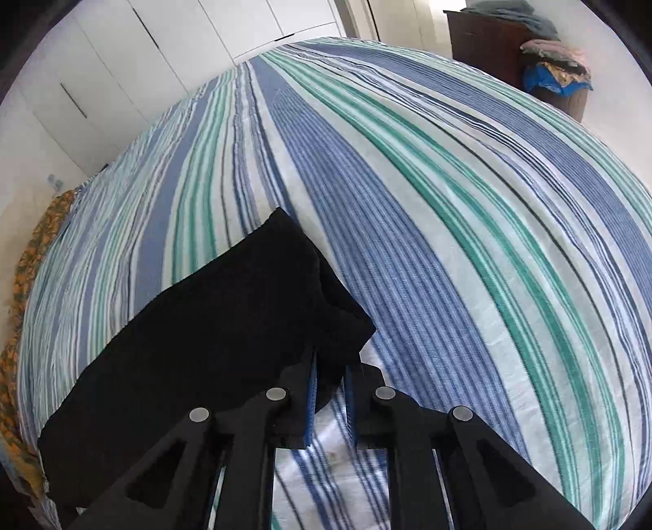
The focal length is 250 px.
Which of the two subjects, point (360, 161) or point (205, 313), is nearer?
point (205, 313)

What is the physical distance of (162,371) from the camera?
0.16 metres

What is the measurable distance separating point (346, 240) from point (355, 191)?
0.05 m

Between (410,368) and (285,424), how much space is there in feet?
0.26

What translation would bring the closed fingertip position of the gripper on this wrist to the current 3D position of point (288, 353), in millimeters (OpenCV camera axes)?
(-27, 8, 16)

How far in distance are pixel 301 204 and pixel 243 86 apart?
0.62 m

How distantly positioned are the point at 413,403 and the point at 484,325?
0.08m

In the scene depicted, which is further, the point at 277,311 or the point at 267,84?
the point at 267,84

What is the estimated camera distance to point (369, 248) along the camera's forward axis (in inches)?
6.34

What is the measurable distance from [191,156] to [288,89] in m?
0.22

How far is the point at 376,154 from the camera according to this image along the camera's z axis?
20.1 centimetres

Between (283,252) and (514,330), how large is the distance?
0.16 meters

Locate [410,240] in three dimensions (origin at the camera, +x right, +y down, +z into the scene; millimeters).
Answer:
(52, -26, 154)

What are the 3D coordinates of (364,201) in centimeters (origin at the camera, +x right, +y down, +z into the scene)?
(2.6, -5.9, 18.0)

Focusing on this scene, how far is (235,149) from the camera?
11.67 inches

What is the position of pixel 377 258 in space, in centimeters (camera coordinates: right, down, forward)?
(3.0, -1.4, 15.6)

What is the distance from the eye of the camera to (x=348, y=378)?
9.2cm

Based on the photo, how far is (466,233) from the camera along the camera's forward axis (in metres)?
0.14

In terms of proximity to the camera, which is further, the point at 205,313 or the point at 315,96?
the point at 315,96

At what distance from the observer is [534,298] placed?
0.11 meters

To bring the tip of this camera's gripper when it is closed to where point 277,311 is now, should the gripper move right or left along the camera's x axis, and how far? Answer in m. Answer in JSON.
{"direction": "left", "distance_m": 0.035}

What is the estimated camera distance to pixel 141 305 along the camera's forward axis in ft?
0.72

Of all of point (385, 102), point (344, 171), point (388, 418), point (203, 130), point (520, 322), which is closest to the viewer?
point (388, 418)

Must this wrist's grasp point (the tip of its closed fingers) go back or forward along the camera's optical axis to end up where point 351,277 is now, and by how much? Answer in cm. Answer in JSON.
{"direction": "forward", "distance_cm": 2.7}

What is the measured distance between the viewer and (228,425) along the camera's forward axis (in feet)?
0.21

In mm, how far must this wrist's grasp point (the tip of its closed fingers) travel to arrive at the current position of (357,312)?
27

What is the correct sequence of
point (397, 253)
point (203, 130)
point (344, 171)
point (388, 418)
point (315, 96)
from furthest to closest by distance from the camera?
point (203, 130), point (315, 96), point (344, 171), point (397, 253), point (388, 418)
